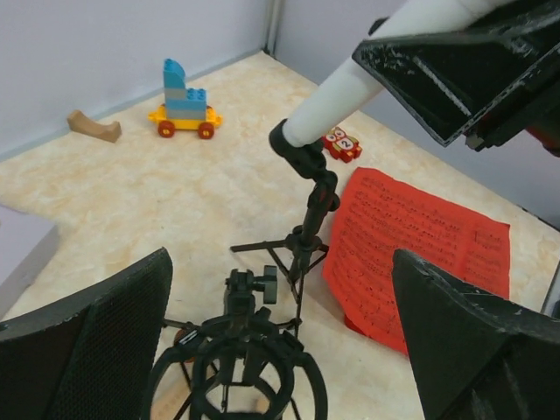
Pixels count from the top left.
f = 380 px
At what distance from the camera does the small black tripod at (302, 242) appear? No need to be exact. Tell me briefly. Its depth is about 396 mm.
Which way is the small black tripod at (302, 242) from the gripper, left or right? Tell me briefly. It's right for the small black tripod at (302, 242).
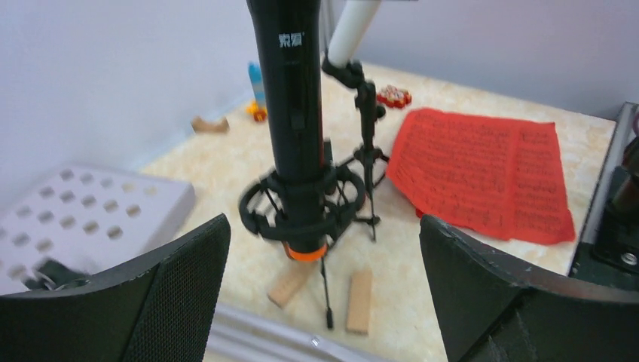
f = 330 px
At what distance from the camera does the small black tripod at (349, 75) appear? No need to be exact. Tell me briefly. Its depth is about 392 mm.
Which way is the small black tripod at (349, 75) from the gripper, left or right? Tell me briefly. It's right for the small black tripod at (349, 75).
